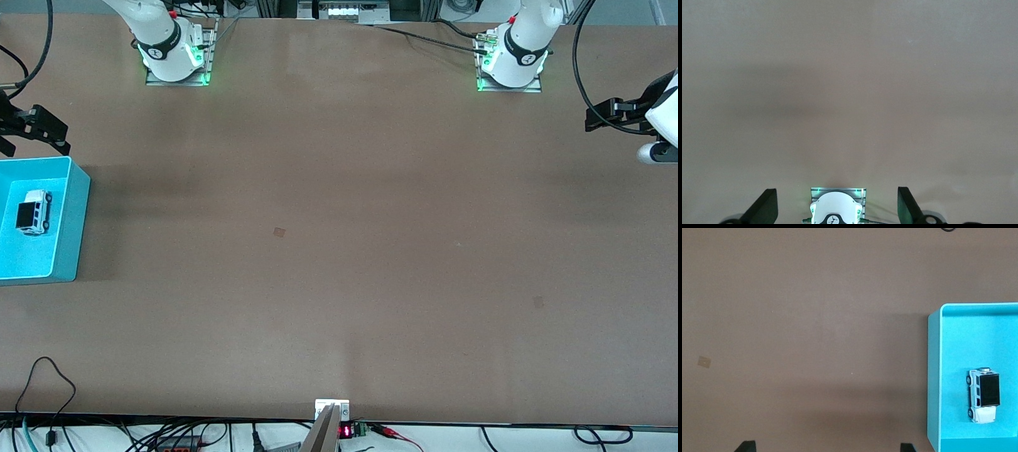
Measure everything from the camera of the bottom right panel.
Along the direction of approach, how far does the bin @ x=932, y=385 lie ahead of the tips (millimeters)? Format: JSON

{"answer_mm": 373}

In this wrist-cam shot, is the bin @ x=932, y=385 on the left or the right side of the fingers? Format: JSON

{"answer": "right"}

